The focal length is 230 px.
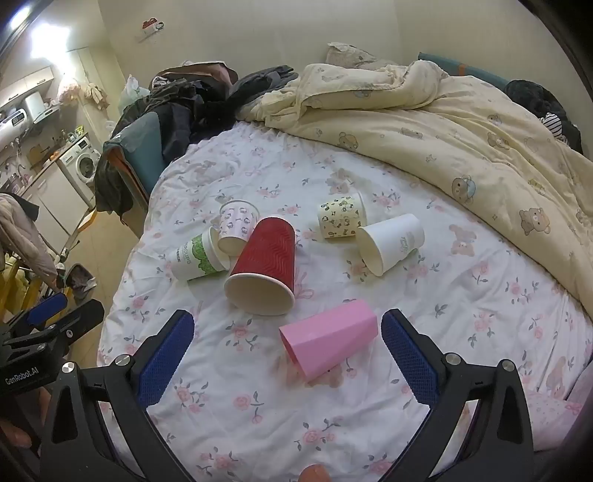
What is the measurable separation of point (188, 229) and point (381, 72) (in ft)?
2.093

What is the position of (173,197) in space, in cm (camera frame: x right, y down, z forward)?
(-29.3, -12.7, 52.3)

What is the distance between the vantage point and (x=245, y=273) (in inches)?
9.60

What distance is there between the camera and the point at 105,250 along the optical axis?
52.81 inches

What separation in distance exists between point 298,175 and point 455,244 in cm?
34.8

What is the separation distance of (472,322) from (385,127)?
423mm

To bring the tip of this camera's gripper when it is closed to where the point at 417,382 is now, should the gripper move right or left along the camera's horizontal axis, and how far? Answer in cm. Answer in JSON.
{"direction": "right", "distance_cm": 4.9}

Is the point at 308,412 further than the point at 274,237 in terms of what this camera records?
No

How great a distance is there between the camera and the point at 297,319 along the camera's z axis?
0.914ft

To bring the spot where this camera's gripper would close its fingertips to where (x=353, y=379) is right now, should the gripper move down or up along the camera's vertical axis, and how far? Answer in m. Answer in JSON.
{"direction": "down", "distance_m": 0.109}

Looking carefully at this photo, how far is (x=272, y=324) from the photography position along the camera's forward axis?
28.4cm

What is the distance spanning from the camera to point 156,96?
2.185 feet

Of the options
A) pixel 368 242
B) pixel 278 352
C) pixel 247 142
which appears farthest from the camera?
pixel 247 142

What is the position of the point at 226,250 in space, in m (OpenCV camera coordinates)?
(-0.094, 0.006, 0.345)

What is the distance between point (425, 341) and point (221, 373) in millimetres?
250

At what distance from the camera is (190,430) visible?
187 millimetres

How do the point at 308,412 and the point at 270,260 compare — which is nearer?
the point at 308,412

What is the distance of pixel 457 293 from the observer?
0.781 ft

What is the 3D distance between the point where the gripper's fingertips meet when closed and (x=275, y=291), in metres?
0.130

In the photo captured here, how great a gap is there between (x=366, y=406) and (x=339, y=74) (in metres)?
0.679

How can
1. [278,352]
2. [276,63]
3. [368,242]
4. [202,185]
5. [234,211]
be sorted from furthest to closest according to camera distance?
[276,63]
[202,185]
[234,211]
[368,242]
[278,352]

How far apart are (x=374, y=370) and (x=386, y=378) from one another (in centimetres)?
1.7

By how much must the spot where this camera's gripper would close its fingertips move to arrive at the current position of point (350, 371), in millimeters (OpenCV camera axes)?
(69, 102, 91)

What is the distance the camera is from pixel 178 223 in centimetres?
45.5

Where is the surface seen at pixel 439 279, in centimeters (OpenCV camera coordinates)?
(20.6, 4.5, 25.9)

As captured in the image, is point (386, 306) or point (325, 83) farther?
point (325, 83)

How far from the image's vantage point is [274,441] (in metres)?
0.174
